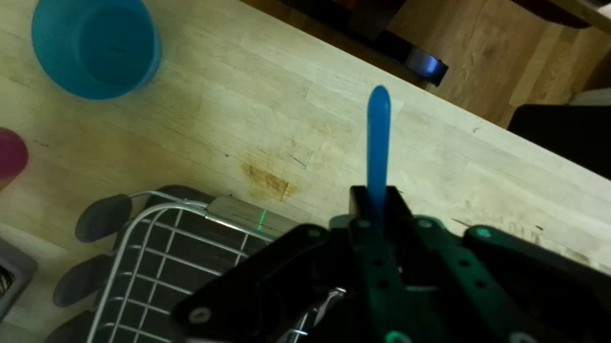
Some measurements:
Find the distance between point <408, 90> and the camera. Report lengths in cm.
About 39.6 centimetres.
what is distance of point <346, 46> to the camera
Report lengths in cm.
About 122.7 centimetres.
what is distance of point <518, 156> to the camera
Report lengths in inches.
About 16.1 inches.
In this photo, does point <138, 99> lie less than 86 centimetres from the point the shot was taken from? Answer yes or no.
Yes.
